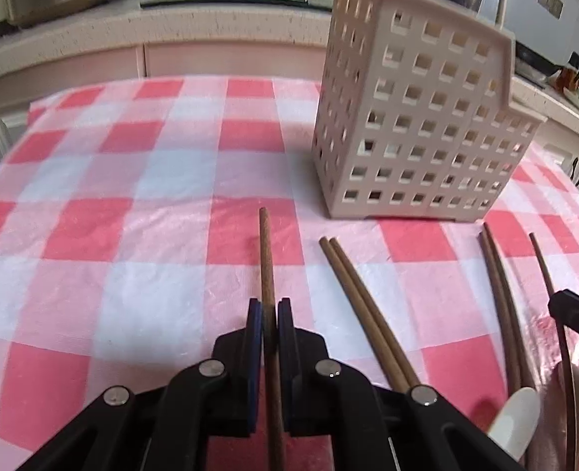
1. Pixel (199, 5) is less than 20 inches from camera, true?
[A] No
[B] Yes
B
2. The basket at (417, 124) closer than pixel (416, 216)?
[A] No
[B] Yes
B
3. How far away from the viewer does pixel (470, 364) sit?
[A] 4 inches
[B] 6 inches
B
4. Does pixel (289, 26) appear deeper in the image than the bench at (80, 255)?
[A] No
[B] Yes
B
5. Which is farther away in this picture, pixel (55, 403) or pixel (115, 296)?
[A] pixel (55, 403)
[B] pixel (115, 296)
B
